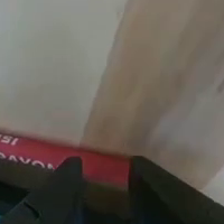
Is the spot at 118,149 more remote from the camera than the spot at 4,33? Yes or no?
yes
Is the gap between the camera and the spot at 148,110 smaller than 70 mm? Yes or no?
no
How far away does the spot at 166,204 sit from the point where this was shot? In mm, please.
around 77 mm
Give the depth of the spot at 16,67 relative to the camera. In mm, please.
around 100 mm
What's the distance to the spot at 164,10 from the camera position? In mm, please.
around 82 mm
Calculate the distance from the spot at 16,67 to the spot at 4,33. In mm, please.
around 11 mm
